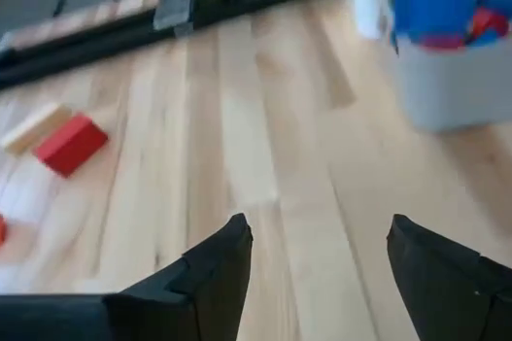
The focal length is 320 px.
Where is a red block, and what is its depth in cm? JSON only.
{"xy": [78, 139], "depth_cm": 31.3}
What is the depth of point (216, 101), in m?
0.337
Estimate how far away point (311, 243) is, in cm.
22.5
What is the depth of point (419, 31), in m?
0.235
